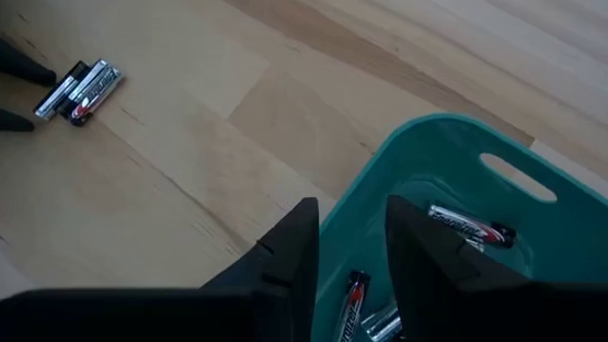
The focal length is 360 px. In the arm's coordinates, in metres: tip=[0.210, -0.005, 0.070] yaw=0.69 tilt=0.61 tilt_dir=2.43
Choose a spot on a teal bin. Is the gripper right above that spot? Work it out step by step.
Teal bin: pixel (581, 244)
Where the gripper would land: (349, 214)
Error right in the image ≈ 0.094 m
Error up in the image ≈ -0.012 m
Image right, in the arm's axes = (cos(yaw), sin(yaw)) = (cos(0.69), sin(0.69)) = (0.771, 0.637)
Image up, in the arm's axes = (-sin(yaw), cos(yaw)) = (-0.637, 0.771)
Move = error right × image right + error up × image up = 0.094 × (0.771, 0.637) + (-0.012) × (-0.637, 0.771) = (0.080, 0.051) m
Goal = tip + move = (0.210, -0.005) + (0.080, 0.051) = (0.290, 0.046) m
Distance to move = √(0.080² + 0.051²) = 0.095 m
Lined up (within 0.02 m)? 0.095 ≥ 0.02, so no
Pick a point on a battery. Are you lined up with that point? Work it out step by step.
Battery: pixel (45, 110)
Where the gripper would land: (349, 214)
Error right in the image ≈ -0.191 m
Error up in the image ≈ 0.067 m
Image right, in the arm's axes = (cos(yaw), sin(yaw)) = (cos(0.69), sin(0.69)) = (0.771, 0.637)
Image up, in the arm's axes = (-sin(yaw), cos(yaw)) = (-0.637, 0.771)
Move = error right × image right + error up × image up = -0.191 × (0.771, 0.637) + 0.067 × (-0.637, 0.771) = (-0.190, -0.070) m
Goal = tip + move = (0.210, -0.005) + (-0.190, -0.070) = (0.020, -0.075) m
Distance to move = √((-0.190)² + (-0.070)²) = 0.202 m
Lined up (within 0.02 m)? 0.202 ≥ 0.02, so no
